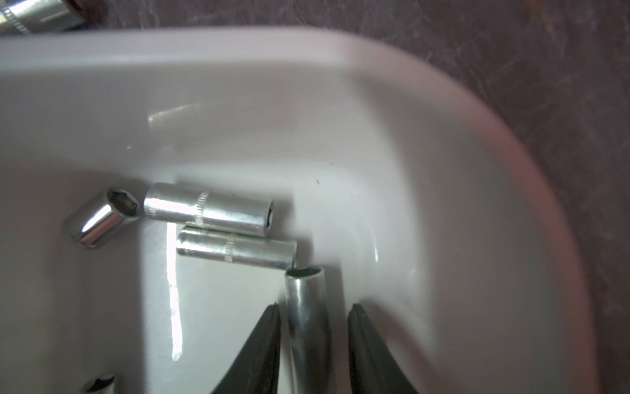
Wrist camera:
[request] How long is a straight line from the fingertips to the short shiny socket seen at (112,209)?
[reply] 9.1 centimetres
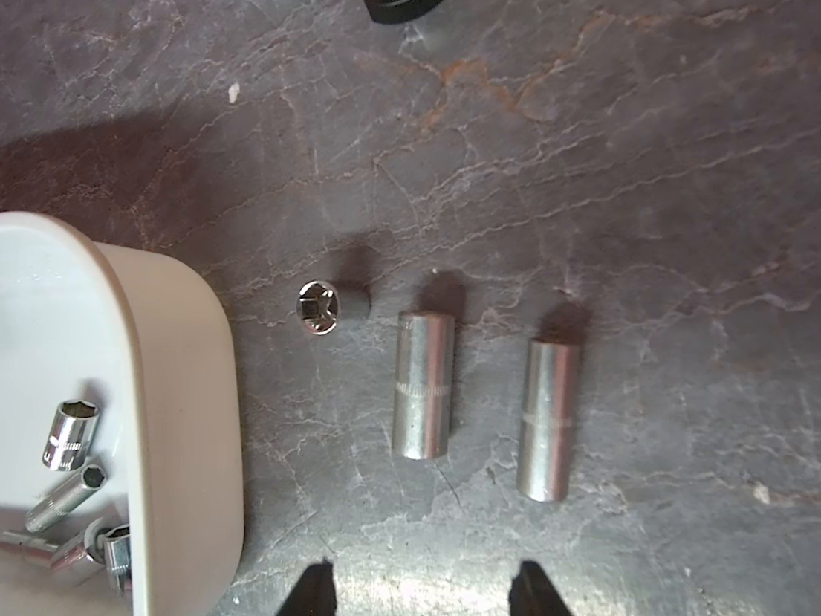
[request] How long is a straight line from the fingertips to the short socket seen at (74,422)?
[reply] 20.4 centimetres
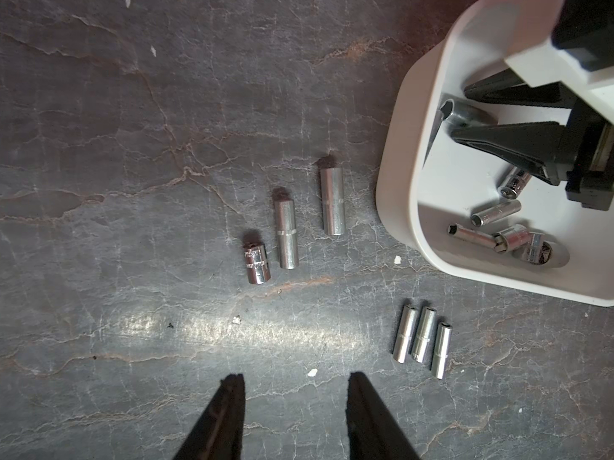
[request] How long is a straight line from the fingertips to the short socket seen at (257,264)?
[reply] 11.5 centimetres
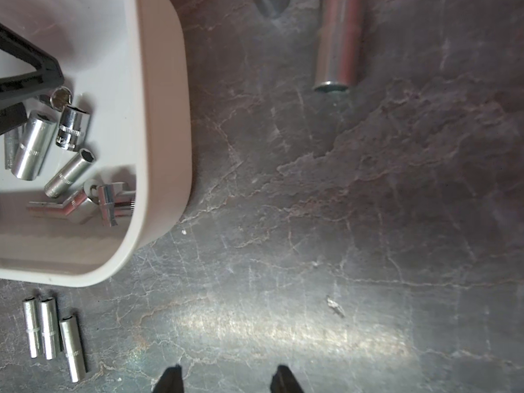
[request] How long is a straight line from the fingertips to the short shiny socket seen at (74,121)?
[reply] 18.5 centimetres
